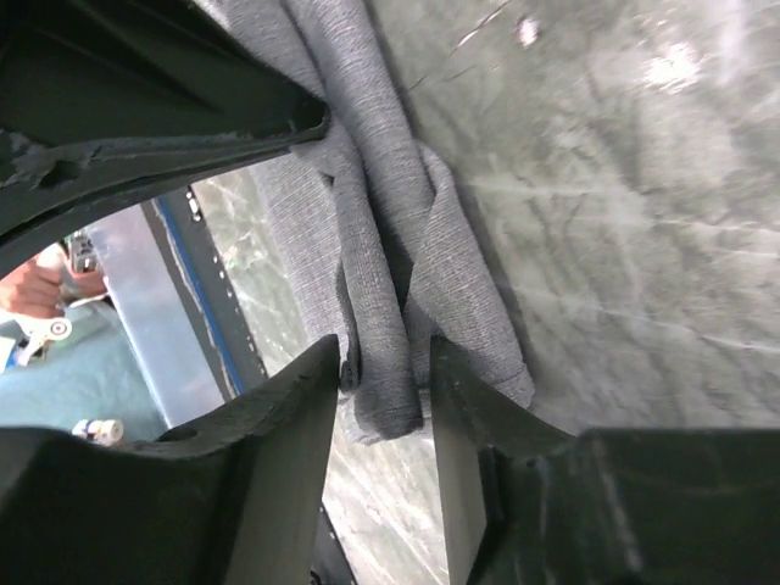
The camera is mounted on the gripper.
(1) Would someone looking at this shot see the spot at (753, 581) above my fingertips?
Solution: Nope.
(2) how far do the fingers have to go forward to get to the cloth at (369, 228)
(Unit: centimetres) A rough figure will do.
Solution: Approximately 2 cm.
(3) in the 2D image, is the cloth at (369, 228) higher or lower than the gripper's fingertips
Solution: Higher.
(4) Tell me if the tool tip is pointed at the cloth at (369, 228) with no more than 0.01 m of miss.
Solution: Nope.
